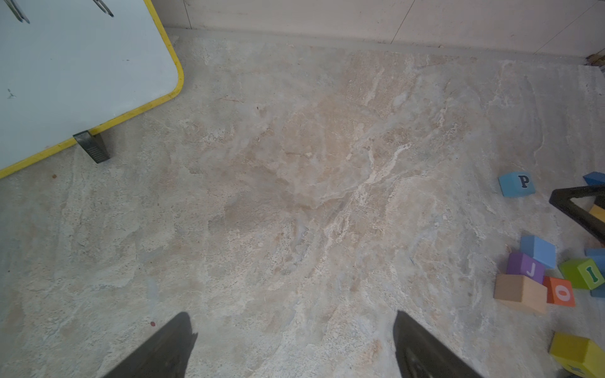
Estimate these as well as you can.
Operator: Does the whiteboard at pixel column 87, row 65 lie on the left-hand or right-hand side of the gripper?
Robot: Left
Operator: how far forward must the claw go to be level with the block at pixel column 520, row 293
Report lengths in centimetres. A rough figure will do.
Robot: 10 centimetres
Operator: Tell me the up/down offset of the whiteboard relative to the end effector's line of sight in the wrist image. Report lengths in centimetres. A rough figure will do.
Robot: 10 centimetres up
Operator: how far is the cube at pixel column 534, row 247 in front of gripper along the direction its pointing
Report lengths in centimetres. A rough figure will do.
Robot: 14 centimetres
Operator: Tell me which way, left or right, the TCP should go for the block at pixel column 520, row 293.
Robot: Right
Operator: how far sideways is the cube at pixel column 534, row 247 from the tool tip
Report lengths in centimetres. A rough figure will do.
Robot: 29 centimetres to the right
